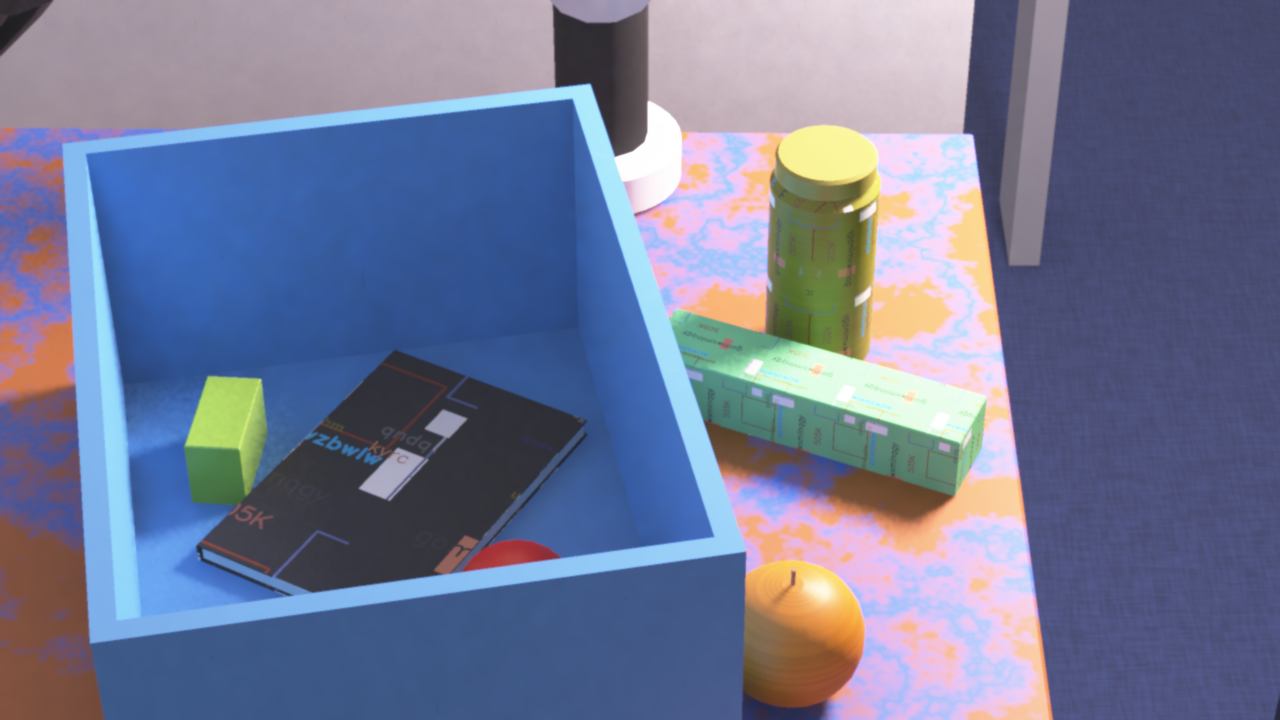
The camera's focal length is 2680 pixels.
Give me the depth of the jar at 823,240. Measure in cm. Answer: 153 cm
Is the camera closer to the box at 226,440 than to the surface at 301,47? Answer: Yes
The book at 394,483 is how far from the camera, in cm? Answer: 151 cm
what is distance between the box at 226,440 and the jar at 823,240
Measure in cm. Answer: 36 cm
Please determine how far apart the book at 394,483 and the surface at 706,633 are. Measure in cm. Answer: 30 cm
